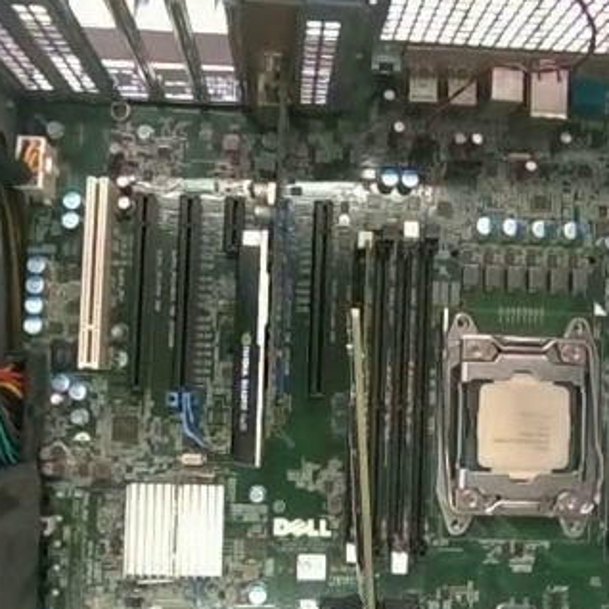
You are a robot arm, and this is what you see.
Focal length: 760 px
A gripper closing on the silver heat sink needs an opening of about 4.3cm.
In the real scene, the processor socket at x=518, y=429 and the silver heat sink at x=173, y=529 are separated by 16.3cm, point to point.
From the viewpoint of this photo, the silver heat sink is 34.0cm away.
